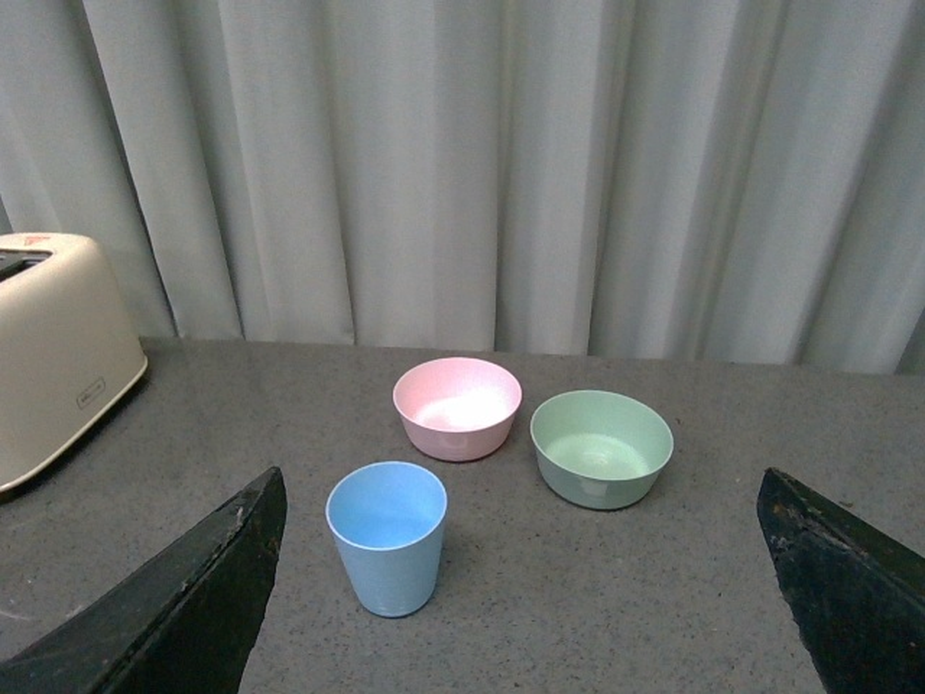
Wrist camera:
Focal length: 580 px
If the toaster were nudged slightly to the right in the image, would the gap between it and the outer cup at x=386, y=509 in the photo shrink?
yes
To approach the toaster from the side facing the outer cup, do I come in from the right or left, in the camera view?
right
